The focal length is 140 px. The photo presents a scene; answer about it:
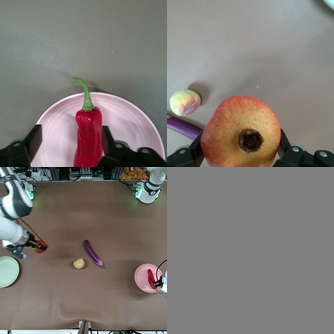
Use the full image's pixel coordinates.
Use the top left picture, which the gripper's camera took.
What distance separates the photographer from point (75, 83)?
0.218 metres

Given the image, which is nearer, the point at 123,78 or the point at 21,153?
the point at 21,153

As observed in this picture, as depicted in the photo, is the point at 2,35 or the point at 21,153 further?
the point at 2,35

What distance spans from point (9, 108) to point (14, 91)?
1.30 inches

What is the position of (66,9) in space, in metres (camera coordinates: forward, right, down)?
(0.213, -0.027, -0.117)

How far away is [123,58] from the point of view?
21.0cm

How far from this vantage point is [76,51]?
0.705ft

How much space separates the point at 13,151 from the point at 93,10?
210mm

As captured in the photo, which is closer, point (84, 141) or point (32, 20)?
point (84, 141)

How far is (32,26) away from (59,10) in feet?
0.165

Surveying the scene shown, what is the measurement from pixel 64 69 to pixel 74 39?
0.050 metres

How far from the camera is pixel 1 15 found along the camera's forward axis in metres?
0.221

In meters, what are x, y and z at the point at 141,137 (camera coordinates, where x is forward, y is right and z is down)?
(0.205, 0.088, 0.082)

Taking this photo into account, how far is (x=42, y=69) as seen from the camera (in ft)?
0.725

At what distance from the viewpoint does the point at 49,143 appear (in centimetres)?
21.7

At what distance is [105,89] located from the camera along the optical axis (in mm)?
214

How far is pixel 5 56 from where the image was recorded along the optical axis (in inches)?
8.85

